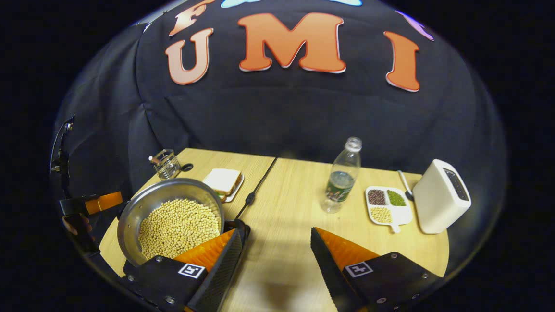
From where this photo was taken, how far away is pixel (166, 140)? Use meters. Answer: 0.738 meters
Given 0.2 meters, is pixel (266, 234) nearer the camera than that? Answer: no
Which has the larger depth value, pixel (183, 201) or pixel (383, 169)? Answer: pixel (383, 169)
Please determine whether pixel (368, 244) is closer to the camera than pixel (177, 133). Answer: yes
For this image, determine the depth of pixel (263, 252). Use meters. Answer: 0.290 meters
